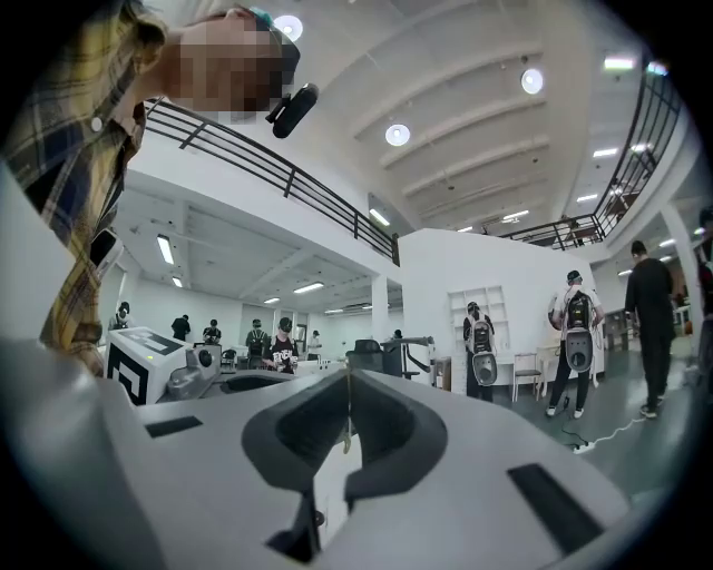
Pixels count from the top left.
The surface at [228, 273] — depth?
around 350 centimetres
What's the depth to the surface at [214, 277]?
around 366 centimetres
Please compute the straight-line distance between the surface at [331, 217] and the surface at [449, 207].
around 524 centimetres
